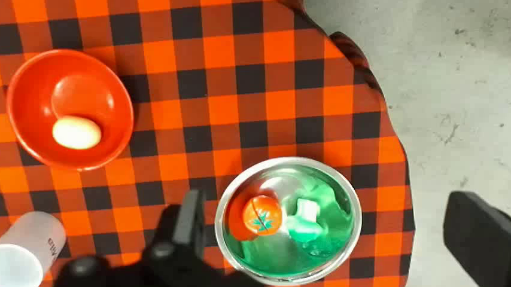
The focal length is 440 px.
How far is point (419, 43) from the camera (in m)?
1.25
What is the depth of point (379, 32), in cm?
124.0
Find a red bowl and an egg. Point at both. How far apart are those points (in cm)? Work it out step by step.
Red bowl: pixel (81, 90), depth ≈ 61.3 cm
Egg: pixel (77, 133), depth ≈ 58.6 cm
Offset across the image ≈ 6.2 cm
Depth offset = 61.3 - 58.6 = 2.7 cm
Total distance = sqrt(offset across the image^2 + depth offset^2) = sqrt(6.2^2 + 2.7^2) = 6.8 cm
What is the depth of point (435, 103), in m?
1.30
